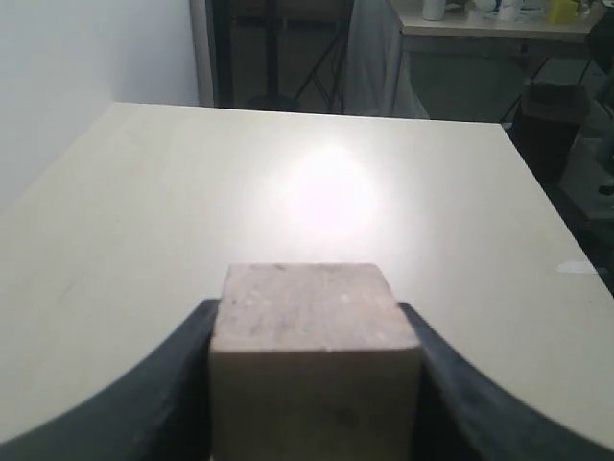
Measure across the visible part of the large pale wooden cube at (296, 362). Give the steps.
Physical size ~ 3.8 cm
Edges: (209, 362), (419, 362)
Size in pixels = 419 - 209 = 210 px
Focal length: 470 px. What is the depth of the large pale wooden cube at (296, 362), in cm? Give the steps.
Depth = focal length * physical size / size in pixels = 470 * 3.8 / 210 = 8.5 cm
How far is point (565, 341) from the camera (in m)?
0.444
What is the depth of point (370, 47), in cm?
208.2
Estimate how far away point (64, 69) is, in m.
0.693
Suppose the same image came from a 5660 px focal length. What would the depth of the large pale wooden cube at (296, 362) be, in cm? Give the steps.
Depth = focal length * physical size / size in pixels = 5660 * 3.8 / 210 = 102.4 cm
